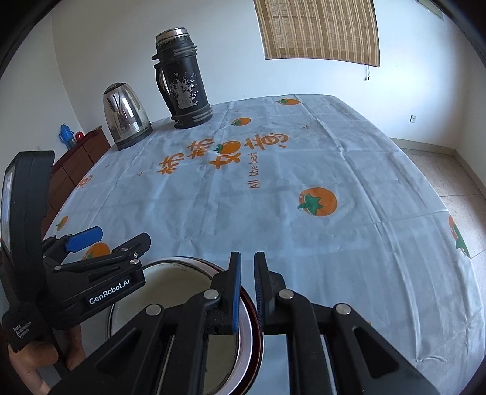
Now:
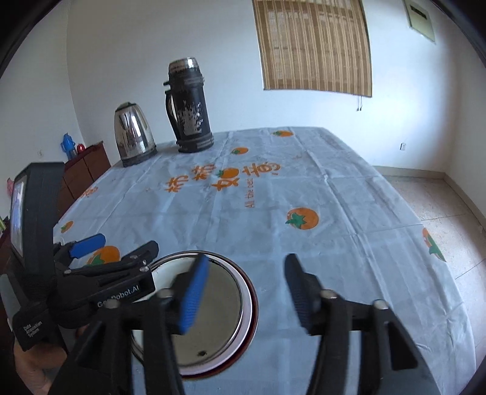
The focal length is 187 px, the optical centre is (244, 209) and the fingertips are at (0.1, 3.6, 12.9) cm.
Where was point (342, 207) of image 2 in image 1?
[362, 186]
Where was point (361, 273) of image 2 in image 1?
[386, 272]
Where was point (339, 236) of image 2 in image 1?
[361, 225]
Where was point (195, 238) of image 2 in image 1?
[190, 229]
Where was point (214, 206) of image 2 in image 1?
[212, 188]
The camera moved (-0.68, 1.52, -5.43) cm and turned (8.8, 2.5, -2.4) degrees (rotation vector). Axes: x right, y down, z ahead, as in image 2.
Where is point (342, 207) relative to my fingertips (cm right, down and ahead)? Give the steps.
Same point in image 1: (362, 186)
Lens distortion: too large to triangulate
Depth by eye ≈ 30.6 cm
Right of the camera ≈ 17.7 cm
Down from the camera ≈ -0.3 cm
Offset = (right, down, depth) − fingertips = (17.7, -0.3, 30.6) − (0.1, 3.6, 12.9) = (17.6, -3.9, 17.7) cm
Between the fingers? no
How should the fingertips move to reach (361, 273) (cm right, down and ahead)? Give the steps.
Same point in image 1: (386, 272)
Lens distortion: too large to triangulate
Depth by eye ≈ 19.9 cm
Right of the camera ≈ 15.1 cm
Down from the camera ≈ 8.4 cm
Offset = (right, down, depth) − fingertips = (15.1, 8.4, 19.9) − (0.1, 3.6, 12.9) = (15.0, 4.8, 7.0) cm
Between the fingers? no
